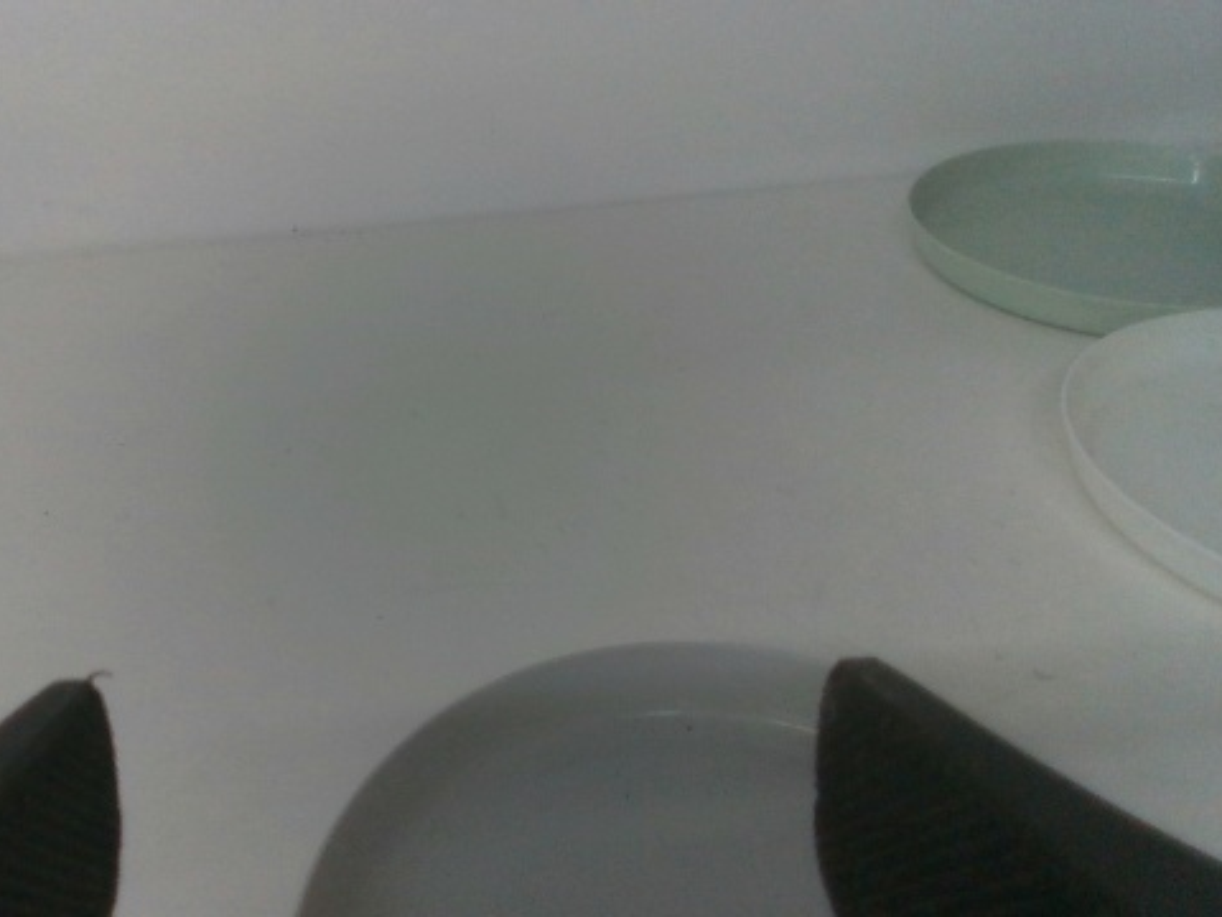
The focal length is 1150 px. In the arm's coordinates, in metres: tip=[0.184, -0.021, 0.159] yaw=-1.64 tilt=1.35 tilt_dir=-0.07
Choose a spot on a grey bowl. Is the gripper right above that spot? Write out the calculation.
Grey bowl: pixel (596, 790)
Spot straight below the gripper: below the picture
Offset right in the picture ~ 0.031 m
Offset up in the picture ~ 0.113 m
Picture right, in the arm's axes = (cos(yaw), sin(yaw)) = (cos(-1.64), sin(-1.64)) = (-0.069, -0.998)
Picture up, in the arm's axes = (-sin(yaw), cos(yaw)) = (0.998, -0.069)
Move = offset right * picture right + offset up * picture up = 0.031 * (-0.069, -0.998) + 0.113 * (0.998, -0.069) = (0.111, -0.039) m
Target = tip + move = (0.184, -0.021) + (0.111, -0.039) = (0.295, -0.060) m
Length of the move = sqrt(0.111**2 + (-0.039)**2) = 0.118 m
Lined up (within 0.02 m)? 0.118 >= 0.02, so no
